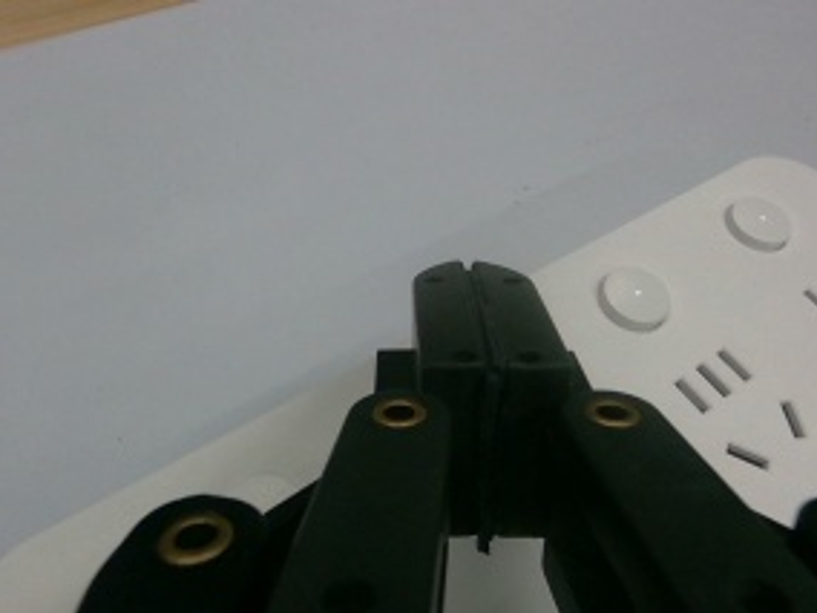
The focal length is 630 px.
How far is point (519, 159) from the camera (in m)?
0.201
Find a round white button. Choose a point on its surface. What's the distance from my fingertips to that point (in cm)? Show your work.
Where the fingertips would meet: pixel (478, 356), depth ≈ 11.2 cm
Round white button: pixel (634, 294), depth ≈ 12.9 cm
Ahead = object depth - fingertip depth = 12.9 - 11.2 = 1.7 cm
Right of the fingertips ≈ 3.4 cm
Down from the fingertips ≈ -1.2 cm
Total distance = √(ahead² + right² + down²) = √(1.7² + 3.4² + (-1.2)²) = 4.0 cm
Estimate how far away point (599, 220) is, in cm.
18.8
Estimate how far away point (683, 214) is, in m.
0.146
